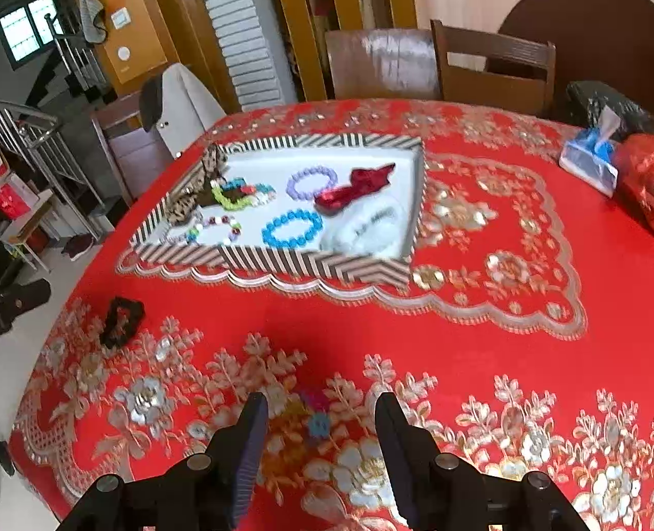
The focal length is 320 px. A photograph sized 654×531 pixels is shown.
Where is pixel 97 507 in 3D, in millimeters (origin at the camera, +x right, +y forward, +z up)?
(-57, 44, -56)

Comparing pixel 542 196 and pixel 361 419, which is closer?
pixel 361 419

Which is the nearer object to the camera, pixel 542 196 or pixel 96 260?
pixel 542 196

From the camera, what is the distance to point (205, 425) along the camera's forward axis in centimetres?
21.3

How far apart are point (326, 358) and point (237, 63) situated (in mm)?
1200

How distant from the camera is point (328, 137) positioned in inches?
16.52

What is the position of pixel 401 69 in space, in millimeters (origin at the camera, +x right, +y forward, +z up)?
(238, 864, 645)

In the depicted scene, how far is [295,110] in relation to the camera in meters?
0.623

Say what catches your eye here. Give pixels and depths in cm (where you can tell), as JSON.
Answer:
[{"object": "striped tray", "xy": [313, 265], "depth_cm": 27.8}, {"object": "small multicoloured bead bracelet", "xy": [311, 413]}, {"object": "tissue pack", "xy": [590, 157]}, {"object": "scrunchie", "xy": [123, 321], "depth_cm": 29.9}]

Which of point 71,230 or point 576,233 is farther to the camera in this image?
point 71,230

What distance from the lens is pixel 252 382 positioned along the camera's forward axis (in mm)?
234

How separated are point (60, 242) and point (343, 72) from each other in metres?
2.790

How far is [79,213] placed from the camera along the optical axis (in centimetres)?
177.0

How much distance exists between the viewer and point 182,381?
9.53 inches

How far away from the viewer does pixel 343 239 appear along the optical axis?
0.892ft

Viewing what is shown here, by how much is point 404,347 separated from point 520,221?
213 mm

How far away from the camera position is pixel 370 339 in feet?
0.804

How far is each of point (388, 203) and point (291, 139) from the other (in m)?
0.222
